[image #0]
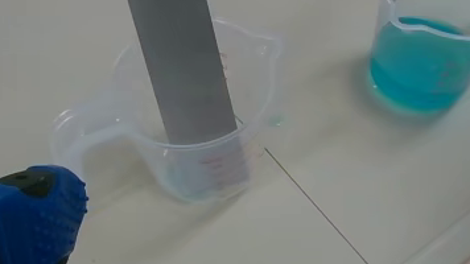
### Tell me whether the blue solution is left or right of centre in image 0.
right

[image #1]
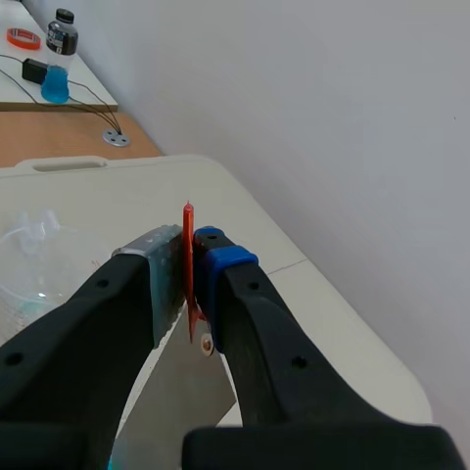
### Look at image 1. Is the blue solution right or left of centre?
left

